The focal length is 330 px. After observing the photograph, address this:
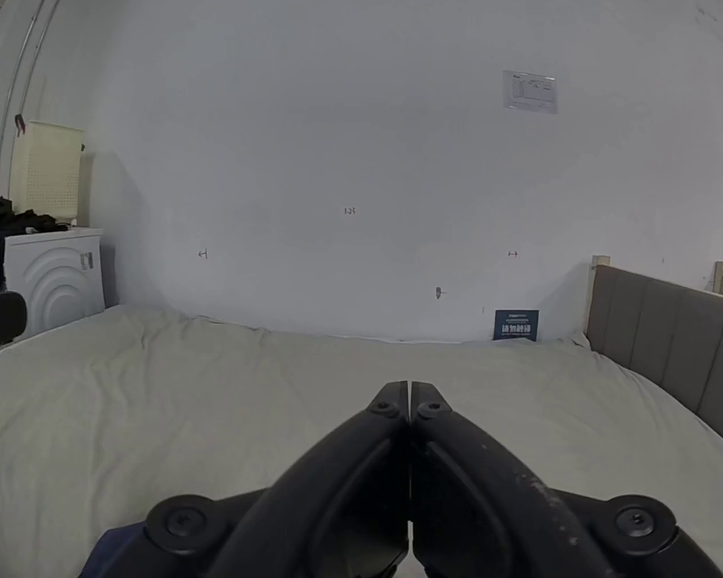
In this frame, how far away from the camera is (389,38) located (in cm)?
100.2

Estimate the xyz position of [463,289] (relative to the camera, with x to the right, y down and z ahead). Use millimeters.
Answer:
(373, 7, 1155)

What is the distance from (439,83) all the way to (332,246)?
73.4 centimetres

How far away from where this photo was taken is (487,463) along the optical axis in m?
0.064

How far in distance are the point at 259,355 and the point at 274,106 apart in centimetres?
92.2

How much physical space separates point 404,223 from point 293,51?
2.781ft

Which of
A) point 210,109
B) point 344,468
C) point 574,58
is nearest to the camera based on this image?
point 344,468

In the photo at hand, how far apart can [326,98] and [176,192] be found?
774 millimetres

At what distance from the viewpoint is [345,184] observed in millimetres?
1148

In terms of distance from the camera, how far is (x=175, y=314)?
1242mm

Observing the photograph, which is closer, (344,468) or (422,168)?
(344,468)

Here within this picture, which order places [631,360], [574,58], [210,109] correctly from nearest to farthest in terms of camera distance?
[631,360] < [574,58] < [210,109]

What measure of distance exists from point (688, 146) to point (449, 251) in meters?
1.282

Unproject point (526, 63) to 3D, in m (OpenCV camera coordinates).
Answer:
(0.619, -0.868, 0.935)

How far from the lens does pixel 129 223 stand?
4.433ft

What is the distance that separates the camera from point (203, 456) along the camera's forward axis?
1.707 ft

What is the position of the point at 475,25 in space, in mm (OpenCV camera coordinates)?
(413, -1031, 932)

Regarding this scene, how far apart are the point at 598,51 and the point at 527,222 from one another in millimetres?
862

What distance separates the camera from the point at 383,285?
3.928 feet

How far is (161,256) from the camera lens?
134.3 cm

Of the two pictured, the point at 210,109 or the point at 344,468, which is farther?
the point at 210,109

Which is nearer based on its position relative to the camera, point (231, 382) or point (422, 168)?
point (231, 382)

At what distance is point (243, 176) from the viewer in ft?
3.953
